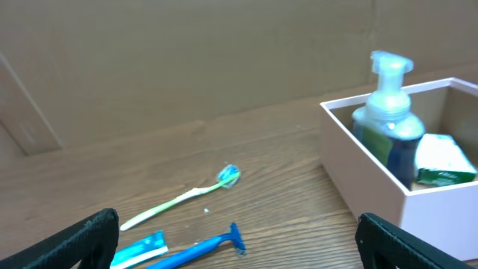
Which way, left or right in the camera's view, would the green-and-white soap packet at (445, 168) move if kicked on the side turned away from the green toothbrush at (229, 174)?
Options: right | left
left

After rotating the picture a whole turn, is the green toothbrush at (229, 174) on the left or right of the green-and-white soap packet at (445, 168)?
Options: right | left
left

